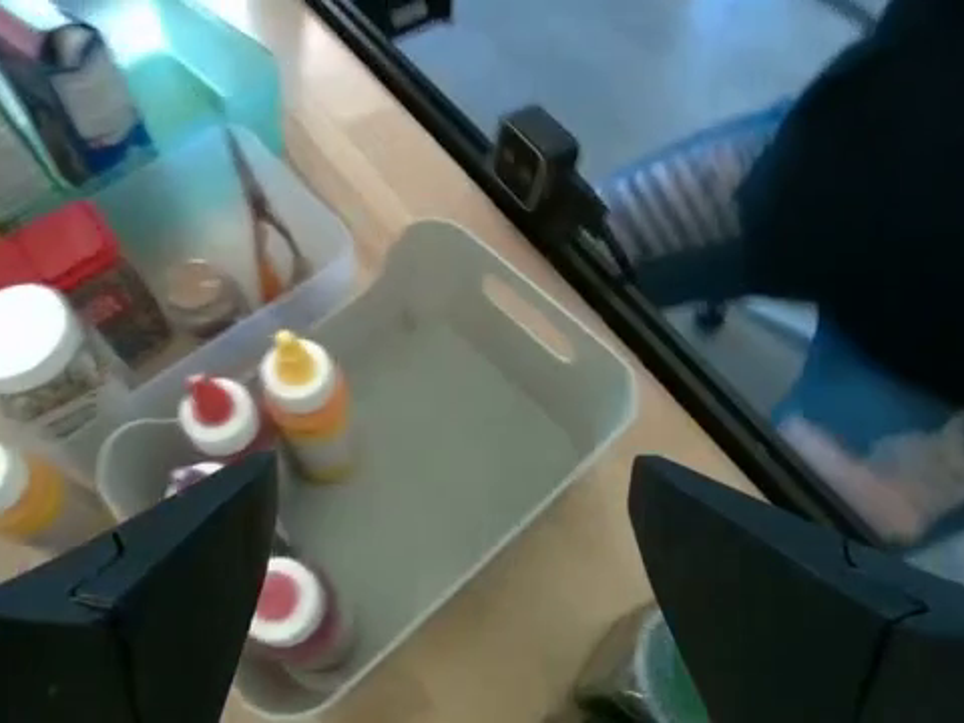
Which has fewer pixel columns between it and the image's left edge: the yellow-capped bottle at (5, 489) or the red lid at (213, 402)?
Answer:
the yellow-capped bottle
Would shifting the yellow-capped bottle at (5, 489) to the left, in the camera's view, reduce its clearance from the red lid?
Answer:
no
